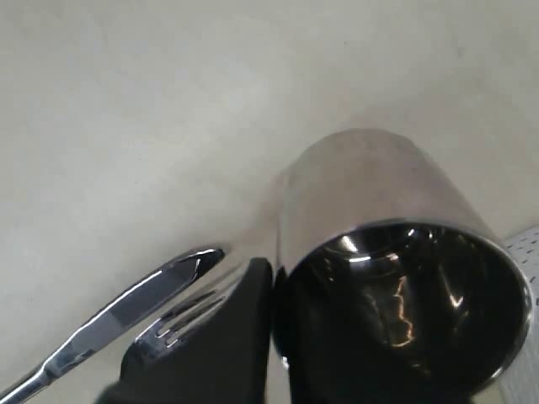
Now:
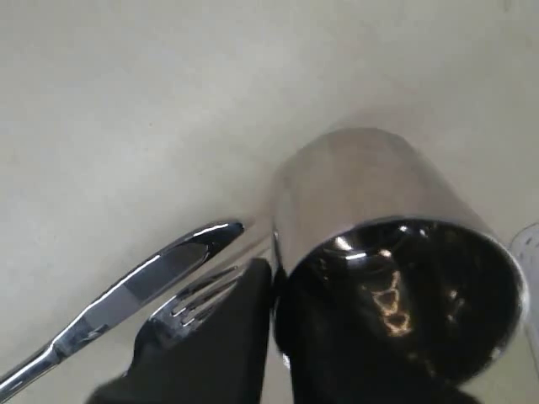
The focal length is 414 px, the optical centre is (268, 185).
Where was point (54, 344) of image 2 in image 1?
[45, 366]
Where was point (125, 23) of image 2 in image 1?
[118, 70]
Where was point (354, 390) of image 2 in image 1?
on the gripper
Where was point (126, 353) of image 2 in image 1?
[114, 373]
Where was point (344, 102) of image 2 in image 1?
[315, 140]
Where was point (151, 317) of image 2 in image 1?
[137, 339]
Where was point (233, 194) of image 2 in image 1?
[215, 223]
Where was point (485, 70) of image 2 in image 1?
[439, 112]
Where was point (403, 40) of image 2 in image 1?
[366, 86]
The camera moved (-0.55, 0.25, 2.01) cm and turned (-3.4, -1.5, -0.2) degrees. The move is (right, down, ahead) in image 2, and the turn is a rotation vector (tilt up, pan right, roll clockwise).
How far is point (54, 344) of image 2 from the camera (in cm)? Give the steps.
In image 1: (45, 366)
Lens distortion: small
Without the rotation = (45, 366) rotated by (3.4, 1.5, 0.2) degrees = (63, 335)
Disparity in x = 63 - 54 = 9 px, too small to triangulate
Estimated depth ~ 19.2 cm
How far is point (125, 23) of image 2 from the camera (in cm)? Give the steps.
In image 1: (118, 70)
Lens distortion: small
Without the rotation = (118, 70) rotated by (3.4, 1.5, 0.2) degrees = (128, 44)
Disparity in y = 44 - 23 = 21 px
Pixels from centre = 44 - 185 = -141 px
Depth = (focal length * move down - pixels from centre * move ahead) / disparity = (414 * 0.25 - (-141) * 2.01) / 21 = (103.5 - (-283.41)) / 21 = 386.91 / 21 = 18.4 cm
